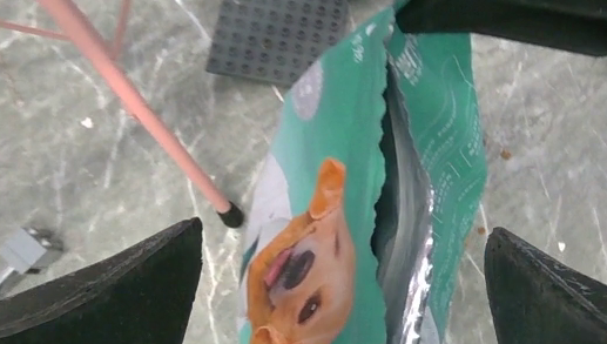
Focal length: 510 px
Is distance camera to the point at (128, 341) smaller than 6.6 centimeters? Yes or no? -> No.
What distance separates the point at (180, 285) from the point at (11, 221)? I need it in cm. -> Approximately 44.7 centimeters.
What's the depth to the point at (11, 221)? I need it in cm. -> Approximately 51.1 centimeters.
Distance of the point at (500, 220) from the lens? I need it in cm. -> Approximately 51.2 centimeters.
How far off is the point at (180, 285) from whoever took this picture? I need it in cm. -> Approximately 13.6 centimeters.
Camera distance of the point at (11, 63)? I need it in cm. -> Approximately 54.4 centimeters.
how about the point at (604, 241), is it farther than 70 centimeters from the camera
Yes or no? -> No.
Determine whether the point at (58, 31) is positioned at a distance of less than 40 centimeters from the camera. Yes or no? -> No.
